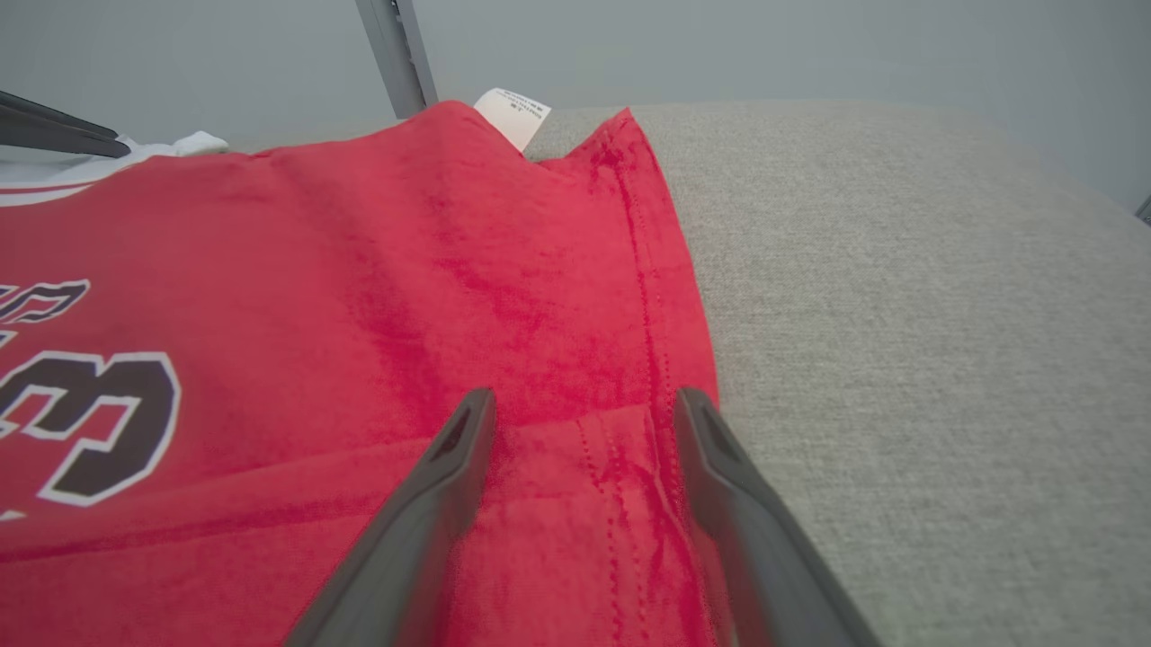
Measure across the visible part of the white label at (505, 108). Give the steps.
Physical size ≈ 2.5 cm
Edges: (485, 94), (537, 131)
Apparent size = √((537 - 485)² + (131 - 94)²) = 64 px
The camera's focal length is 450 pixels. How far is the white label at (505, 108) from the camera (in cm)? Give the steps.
Distance from the camera = focal length × physical size / apparent size = 450 × 2.5 / 64 = 17.6 cm
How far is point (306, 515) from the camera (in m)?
0.093
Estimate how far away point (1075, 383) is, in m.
0.113
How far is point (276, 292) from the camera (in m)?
0.140
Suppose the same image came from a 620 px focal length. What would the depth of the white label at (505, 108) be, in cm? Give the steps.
Distance from the camera = focal length × physical size / apparent size = 620 × 2.5 / 64 = 24.2 cm
